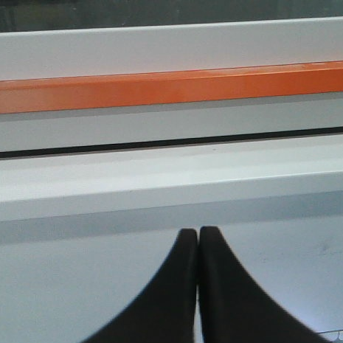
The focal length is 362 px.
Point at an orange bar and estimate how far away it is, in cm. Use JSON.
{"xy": [206, 85], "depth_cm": 30.0}
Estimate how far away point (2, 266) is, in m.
0.32
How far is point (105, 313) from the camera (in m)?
0.35
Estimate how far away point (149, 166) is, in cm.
30.8
